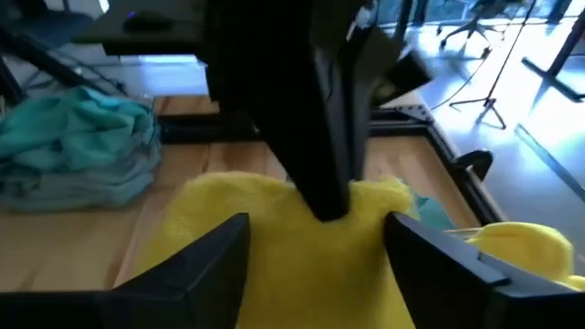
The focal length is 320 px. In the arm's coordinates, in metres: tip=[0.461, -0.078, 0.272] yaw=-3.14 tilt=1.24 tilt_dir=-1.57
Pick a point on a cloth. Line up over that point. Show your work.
Cloth: at (323, 301)
Where the gripper would land: (322, 236)
Error right in the image ≈ 0.001 m
Error up in the image ≈ -0.015 m
Image right, in the arm's axes = (cos(yaw), sin(yaw)) = (cos(-3.14), sin(-3.14)) = (-1.000, -0.002)
Image up, in the arm's axes = (-sin(yaw), cos(yaw)) = (0.002, -1.000)
Move = error right * image right + error up * image up = 0.001 * (-1.000, -0.002) + (-0.015) * (0.002, -1.000) = (-0.001, 0.015) m
New position = tip + move = (0.461, -0.078) + (-0.001, 0.015) = (0.460, -0.063) m
Distance to move = sqrt((-0.001)^2 + 0.015^2) = 0.015 m
Lined up to begin with (within 0.02 m)? 0.015 < 0.02, so yes
